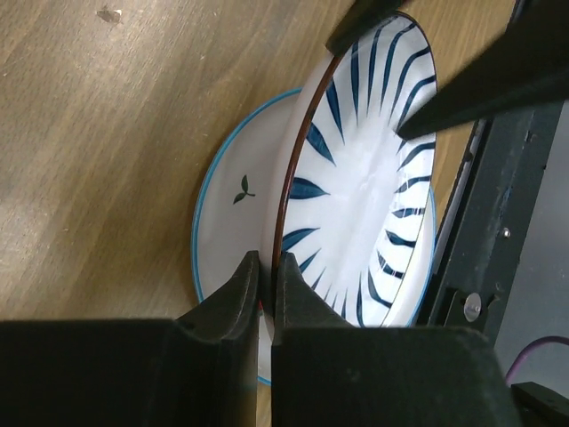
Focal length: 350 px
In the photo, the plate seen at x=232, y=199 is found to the left of the gripper.
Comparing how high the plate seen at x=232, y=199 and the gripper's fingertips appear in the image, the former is higher.
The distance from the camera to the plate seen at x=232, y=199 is 21.7 centimetres.
